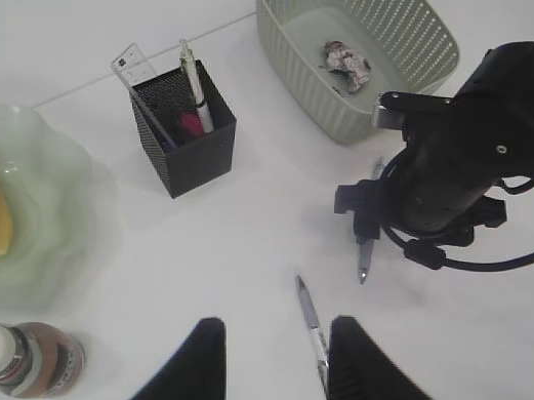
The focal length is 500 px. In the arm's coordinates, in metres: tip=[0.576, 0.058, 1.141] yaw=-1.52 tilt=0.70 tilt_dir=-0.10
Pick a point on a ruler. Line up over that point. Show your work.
Ruler: pixel (134, 73)
Going straight down, the gripper lands at: (221, 383)
Error right in the picture ≈ -0.088 m
Error up in the picture ≈ 0.253 m
Picture right, in the arm's axes = (cos(yaw), sin(yaw)) = (cos(-1.52), sin(-1.52)) = (0.051, -0.999)
Picture up, in the arm's axes = (-sin(yaw), cos(yaw)) = (0.999, 0.051)
Move = error right × picture right + error up × picture up = -0.088 × (0.051, -0.999) + 0.253 × (0.999, 0.051) = (0.248, 0.101) m
Target = tip + move = (0.576, 0.058) + (0.248, 0.101) = (0.824, 0.159) m
Length of the move = √(0.248² + 0.101²) = 0.268 m
Lined up before moving (within 0.02 m)? 0.268 ≥ 0.02, so no
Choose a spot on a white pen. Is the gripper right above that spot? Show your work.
White pen: pixel (194, 84)
Going straight down, the gripper lands at: (221, 383)
Error right in the picture ≈ -0.038 m
Error up in the picture ≈ 0.258 m
Picture right, in the arm's axes = (cos(yaw), sin(yaw)) = (cos(-1.52), sin(-1.52)) = (0.051, -0.999)
Picture up, in the arm's axes = (-sin(yaw), cos(yaw)) = (0.999, 0.051)
Move = error right × picture right + error up × picture up = -0.038 × (0.051, -0.999) + 0.258 × (0.999, 0.051) = (0.256, 0.051) m
Target = tip + move = (0.576, 0.058) + (0.256, 0.051) = (0.832, 0.109) m
Length of the move = √(0.256² + 0.051²) = 0.261 m
Lined up (within 0.02 m)? 0.261 ≥ 0.02, so no
